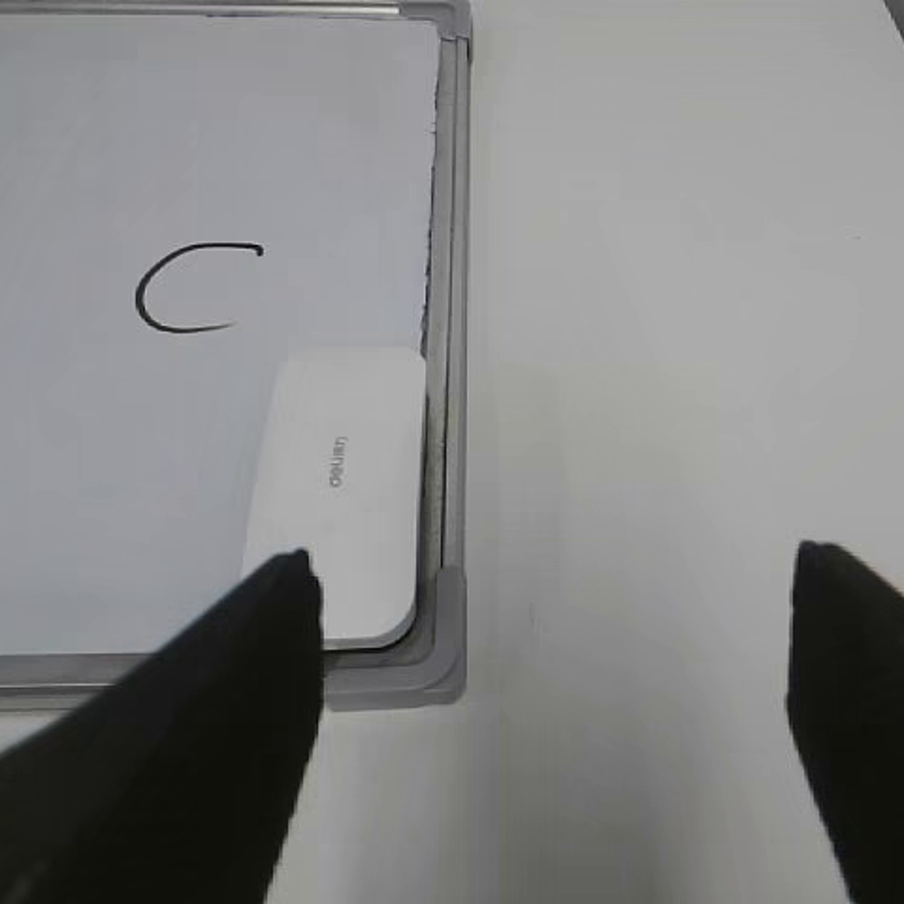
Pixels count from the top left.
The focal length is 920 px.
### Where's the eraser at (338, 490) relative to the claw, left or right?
left

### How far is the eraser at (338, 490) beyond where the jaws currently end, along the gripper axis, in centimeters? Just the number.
21.6

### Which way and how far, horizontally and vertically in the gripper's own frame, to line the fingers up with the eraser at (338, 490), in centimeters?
left 8.0, down 10.0

